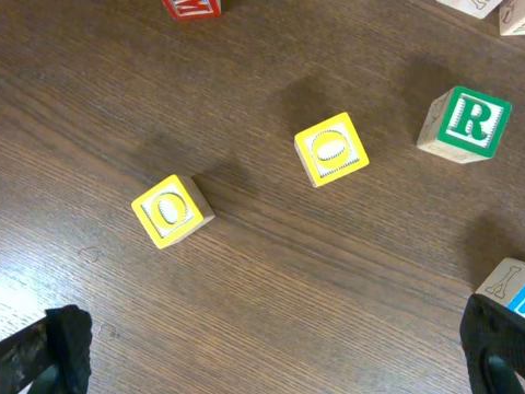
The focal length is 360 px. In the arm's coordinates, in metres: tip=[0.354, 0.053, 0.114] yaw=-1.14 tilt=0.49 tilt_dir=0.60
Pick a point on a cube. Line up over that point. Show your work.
Cube: at (521, 285)
Spot straight below the gripper: (280, 259)
Gap right in the picture: about 0.125 m
Gap up in the picture: about -0.007 m
Picture right, in the arm's axes = (cos(yaw), sin(yaw)) = (cos(-1.14), sin(-1.14)) = (0.418, -0.909)
Picture up, in the arm's axes = (-sin(yaw), cos(yaw)) = (0.909, 0.418)
Move = gap right * picture right + gap up * picture up = 0.125 * (0.418, -0.909) + (-0.007) * (0.909, 0.418) = (0.046, -0.117) m
Target = tip + move = (0.354, 0.053) + (0.046, -0.117) = (0.400, -0.064) m
Length of the move = sqrt(0.046^2 + (-0.117)^2) = 0.126 m
Already lined up (within 0.02 m)? 0.126 >= 0.02, so no
